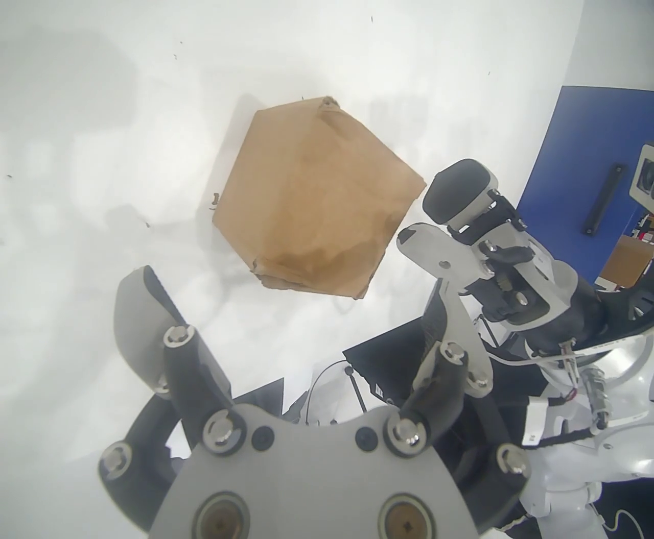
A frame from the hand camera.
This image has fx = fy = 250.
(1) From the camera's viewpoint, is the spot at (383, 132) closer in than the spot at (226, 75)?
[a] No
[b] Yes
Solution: [a]
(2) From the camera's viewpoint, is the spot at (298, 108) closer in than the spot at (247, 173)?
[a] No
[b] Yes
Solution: [b]
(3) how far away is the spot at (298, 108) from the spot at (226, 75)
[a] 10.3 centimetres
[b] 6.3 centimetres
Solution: [b]
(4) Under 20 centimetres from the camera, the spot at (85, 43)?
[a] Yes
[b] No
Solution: [a]
